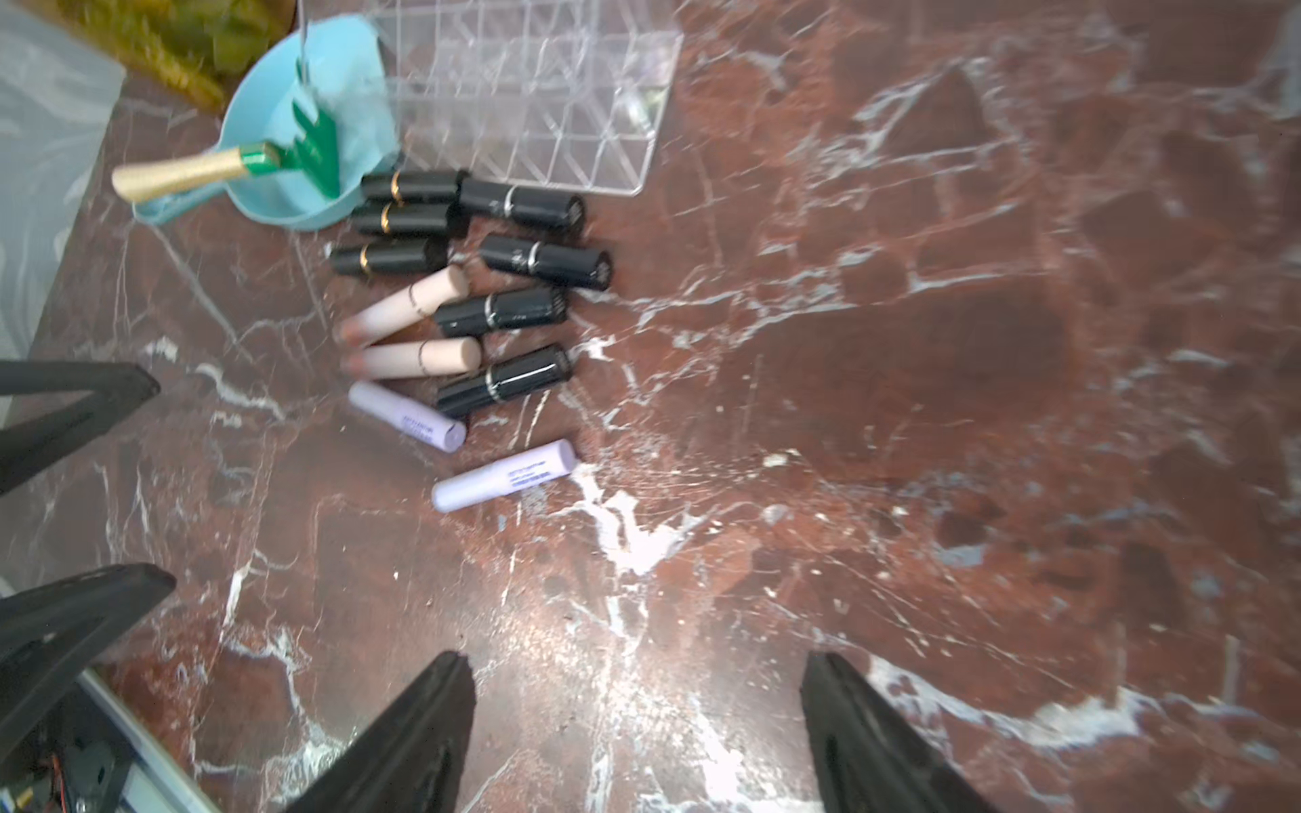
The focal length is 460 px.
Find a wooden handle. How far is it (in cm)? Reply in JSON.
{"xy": [142, 181], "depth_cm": 31.4}
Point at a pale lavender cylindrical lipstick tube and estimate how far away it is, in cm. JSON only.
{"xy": [549, 461], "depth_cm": 22.7}
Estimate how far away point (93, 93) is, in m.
0.490
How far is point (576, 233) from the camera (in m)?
0.257
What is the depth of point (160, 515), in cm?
35.1
